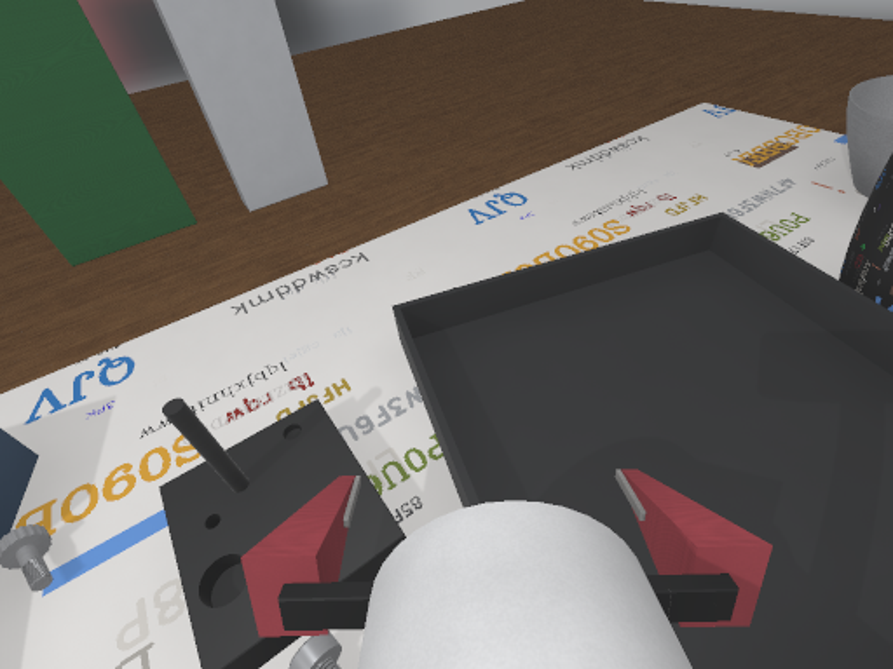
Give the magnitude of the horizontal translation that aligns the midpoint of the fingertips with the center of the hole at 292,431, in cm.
11.0 cm.
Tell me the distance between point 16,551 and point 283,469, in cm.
12.9 cm.
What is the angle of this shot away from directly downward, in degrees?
46 degrees.
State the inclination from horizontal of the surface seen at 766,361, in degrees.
0 degrees.
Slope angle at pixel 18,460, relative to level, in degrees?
90 degrees.
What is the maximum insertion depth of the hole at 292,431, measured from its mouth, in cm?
0.5 cm.
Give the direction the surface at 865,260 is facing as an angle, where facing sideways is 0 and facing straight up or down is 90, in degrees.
8 degrees.
